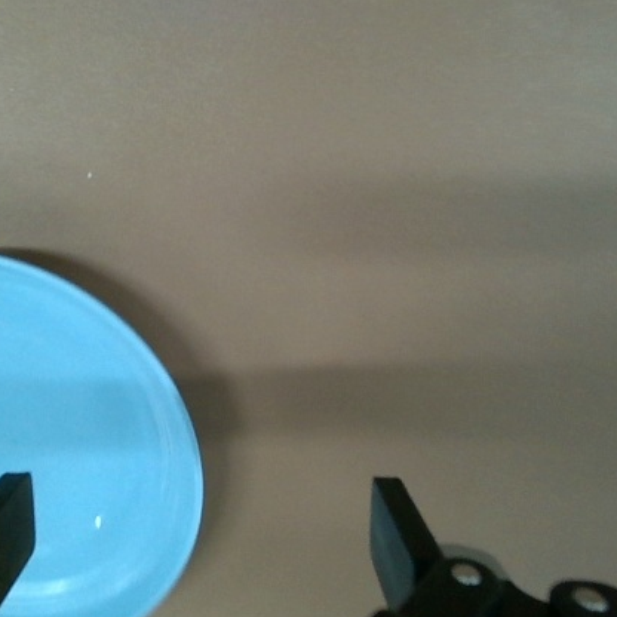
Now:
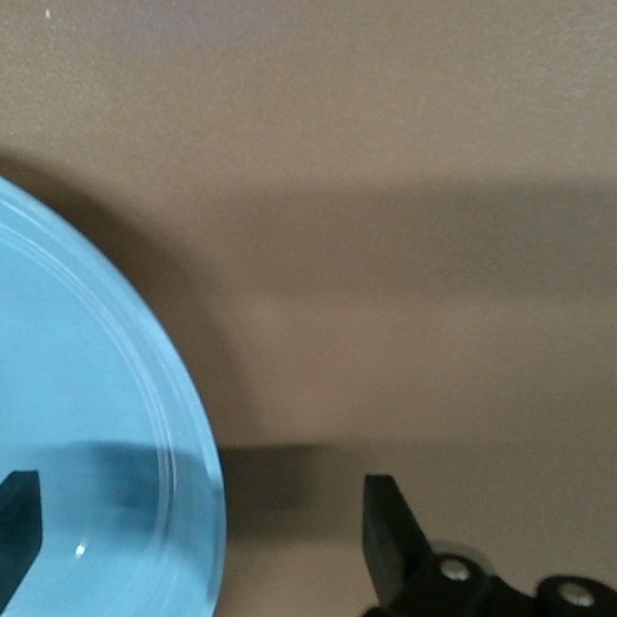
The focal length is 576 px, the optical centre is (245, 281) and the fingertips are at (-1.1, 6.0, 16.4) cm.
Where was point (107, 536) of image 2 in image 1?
[119, 507]
